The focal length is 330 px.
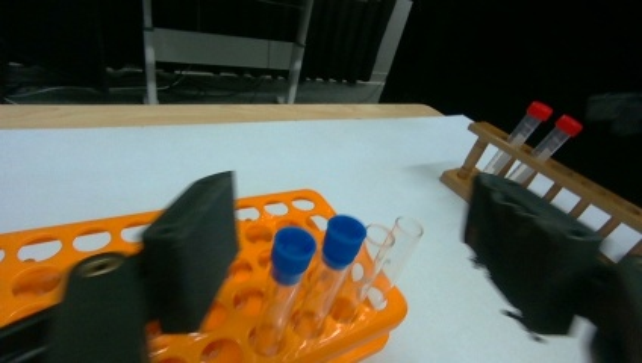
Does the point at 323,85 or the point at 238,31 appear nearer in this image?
the point at 238,31

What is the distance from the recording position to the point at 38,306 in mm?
152

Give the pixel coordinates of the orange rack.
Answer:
(82, 242)

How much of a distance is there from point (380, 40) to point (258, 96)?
116.6 centimetres

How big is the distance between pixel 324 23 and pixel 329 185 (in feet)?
7.21

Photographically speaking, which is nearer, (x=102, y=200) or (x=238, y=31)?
(x=102, y=200)

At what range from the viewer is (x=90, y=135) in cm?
33.7

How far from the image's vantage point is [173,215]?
2.95 inches

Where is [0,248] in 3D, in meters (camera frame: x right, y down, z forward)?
(-0.165, 0.034, 0.168)

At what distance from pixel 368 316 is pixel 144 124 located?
36.1 centimetres

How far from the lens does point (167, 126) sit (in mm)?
385

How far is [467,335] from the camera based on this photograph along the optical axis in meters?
0.25

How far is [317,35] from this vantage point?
2.30m

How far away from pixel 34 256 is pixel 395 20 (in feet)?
9.33

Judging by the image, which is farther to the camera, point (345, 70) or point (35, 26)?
point (345, 70)

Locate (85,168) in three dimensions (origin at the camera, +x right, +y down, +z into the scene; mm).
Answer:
(-214, -12, 296)

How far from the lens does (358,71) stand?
2.66 metres

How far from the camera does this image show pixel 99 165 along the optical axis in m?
0.30
